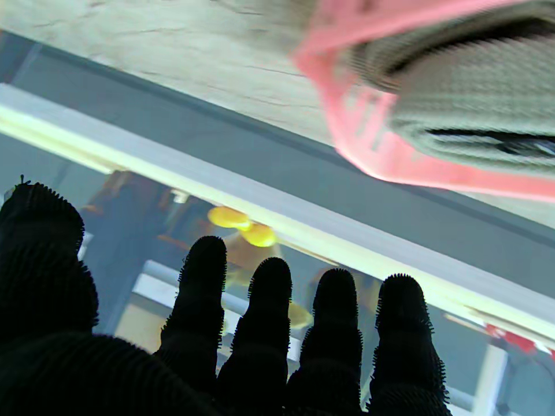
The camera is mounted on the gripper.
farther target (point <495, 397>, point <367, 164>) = point <495, 397>
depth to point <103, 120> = 0.43 m
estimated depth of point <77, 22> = 0.36 m
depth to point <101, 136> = 0.42 m
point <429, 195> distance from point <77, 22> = 0.48 m
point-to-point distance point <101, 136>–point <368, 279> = 0.41 m
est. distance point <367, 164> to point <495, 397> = 0.36 m
